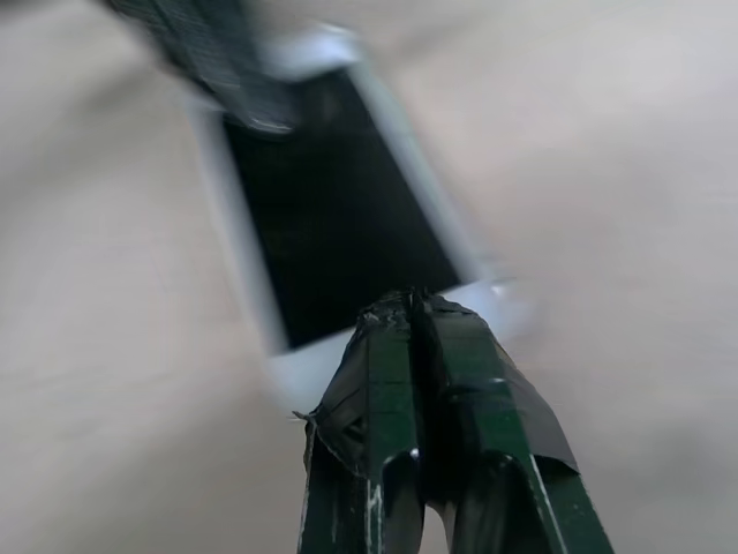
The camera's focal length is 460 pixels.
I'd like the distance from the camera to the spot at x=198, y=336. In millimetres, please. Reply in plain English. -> Depth: 123 millimeters.
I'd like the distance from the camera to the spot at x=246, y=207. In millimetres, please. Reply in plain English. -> Depth: 132 millimeters.
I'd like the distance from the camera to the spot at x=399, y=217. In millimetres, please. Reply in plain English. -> Depth: 127 millimeters.
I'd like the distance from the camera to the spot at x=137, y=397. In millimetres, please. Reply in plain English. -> Depth: 120 millimeters.
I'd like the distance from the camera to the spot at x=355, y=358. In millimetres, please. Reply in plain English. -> Depth: 70 millimeters.
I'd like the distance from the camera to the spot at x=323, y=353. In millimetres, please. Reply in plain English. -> Depth: 113 millimeters.
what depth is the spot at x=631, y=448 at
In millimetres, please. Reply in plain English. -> 98 millimeters from the camera.
